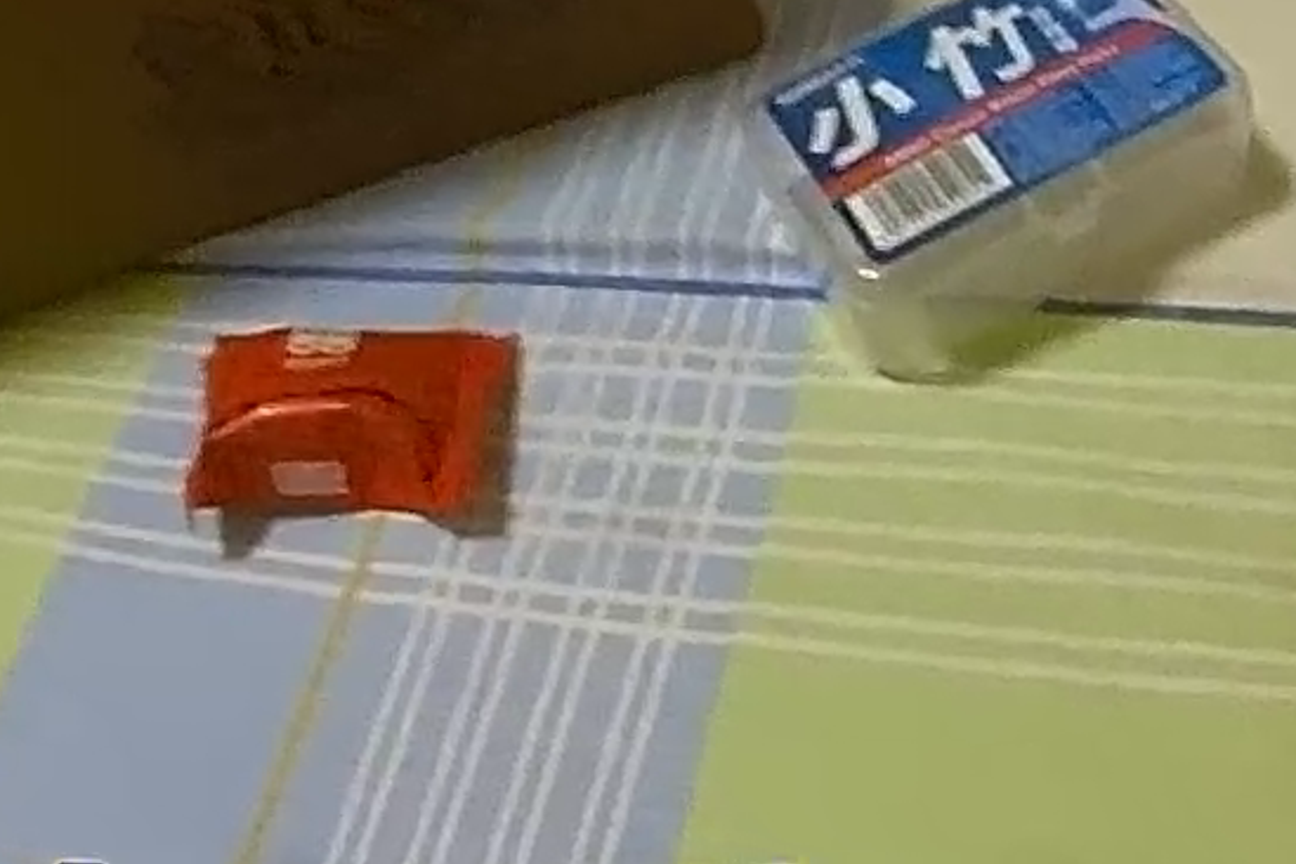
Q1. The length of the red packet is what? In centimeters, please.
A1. 5.9

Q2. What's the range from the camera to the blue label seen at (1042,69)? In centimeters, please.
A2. 30.3

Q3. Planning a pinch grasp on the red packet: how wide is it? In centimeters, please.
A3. 3.5

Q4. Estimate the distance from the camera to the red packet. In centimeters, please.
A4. 33.6

